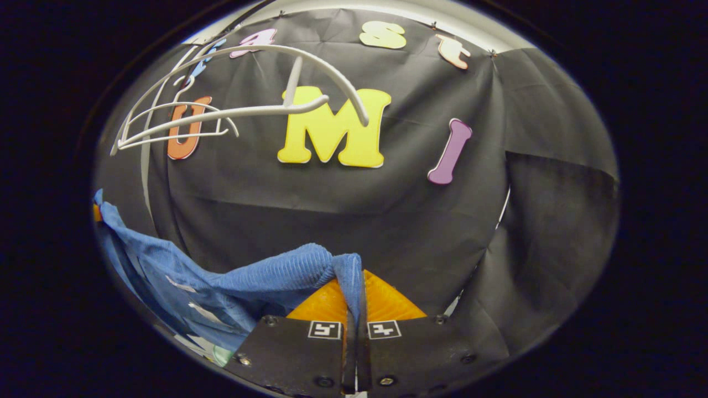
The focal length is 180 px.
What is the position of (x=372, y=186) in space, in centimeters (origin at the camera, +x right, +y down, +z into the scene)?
(5.8, -6.5, 59.4)

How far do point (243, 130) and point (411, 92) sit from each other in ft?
1.929

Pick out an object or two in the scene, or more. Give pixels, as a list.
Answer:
- white hanger (243, 105)
- blue garment (221, 287)

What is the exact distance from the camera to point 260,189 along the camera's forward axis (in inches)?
21.80

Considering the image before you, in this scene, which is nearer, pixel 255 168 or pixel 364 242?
pixel 255 168

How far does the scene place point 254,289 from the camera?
4.65 inches

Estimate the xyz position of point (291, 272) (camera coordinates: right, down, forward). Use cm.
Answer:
(-5.1, 6.2, 12.4)

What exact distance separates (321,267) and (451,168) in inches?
24.99

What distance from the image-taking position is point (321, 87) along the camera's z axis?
1.484 ft

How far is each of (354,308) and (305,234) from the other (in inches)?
22.87

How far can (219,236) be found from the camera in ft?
1.802

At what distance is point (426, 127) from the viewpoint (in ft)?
1.744

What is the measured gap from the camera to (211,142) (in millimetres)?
417

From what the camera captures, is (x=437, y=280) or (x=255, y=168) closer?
(x=255, y=168)

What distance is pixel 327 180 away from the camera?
1.899ft

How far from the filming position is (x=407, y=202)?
24.61 inches

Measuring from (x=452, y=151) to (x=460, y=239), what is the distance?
1.457ft

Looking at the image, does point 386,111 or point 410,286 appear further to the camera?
point 410,286
